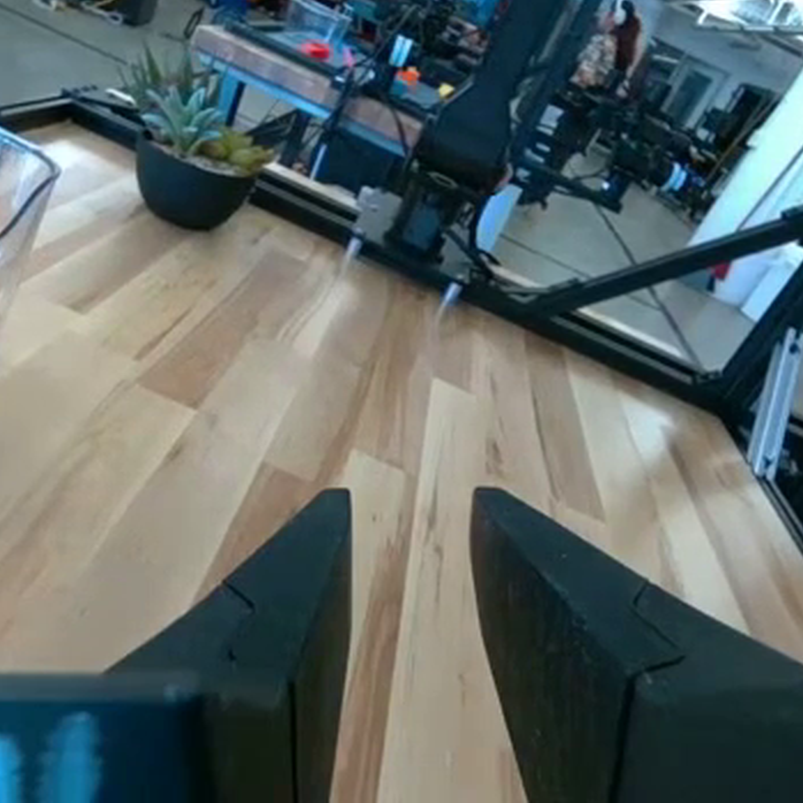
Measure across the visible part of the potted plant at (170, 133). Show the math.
Real size: about 13.1 cm
Edge pixels: (129, 87), (236, 208)
Size in the image = sqrt((236 - 129)^2 + (208 - 87)^2) = 162 px
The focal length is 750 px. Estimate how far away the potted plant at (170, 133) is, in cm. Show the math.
Distance from the camera = focal length * real size / size in the image = 750 * 13.1 / 162 = 60.6 cm
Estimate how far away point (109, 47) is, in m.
4.552
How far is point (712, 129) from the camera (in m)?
4.017
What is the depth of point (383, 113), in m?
1.809
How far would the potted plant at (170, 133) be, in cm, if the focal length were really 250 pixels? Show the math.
Distance from the camera = focal length * real size / size in the image = 250 * 13.1 / 162 = 20.2 cm
